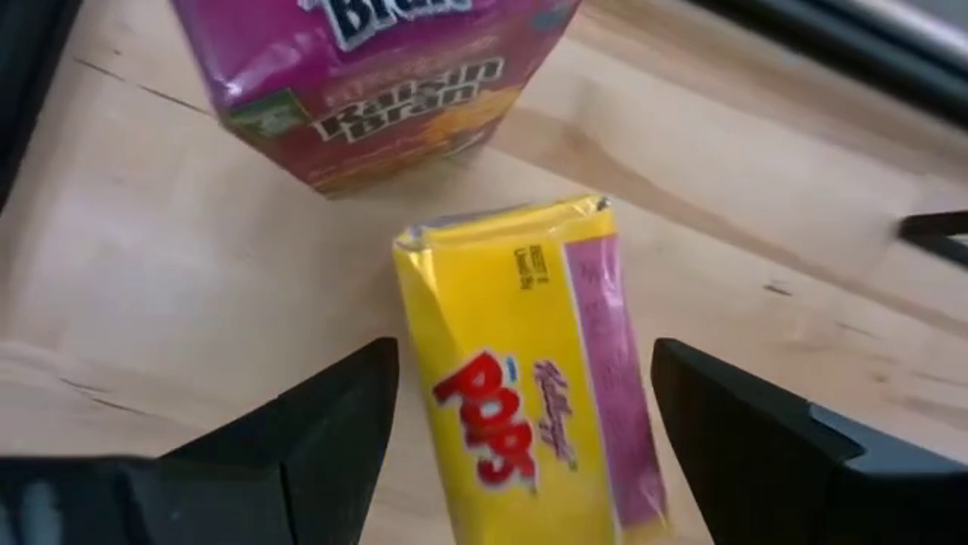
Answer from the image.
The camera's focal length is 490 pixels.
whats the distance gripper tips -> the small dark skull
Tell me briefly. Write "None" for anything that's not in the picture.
None
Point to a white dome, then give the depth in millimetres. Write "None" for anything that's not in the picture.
None
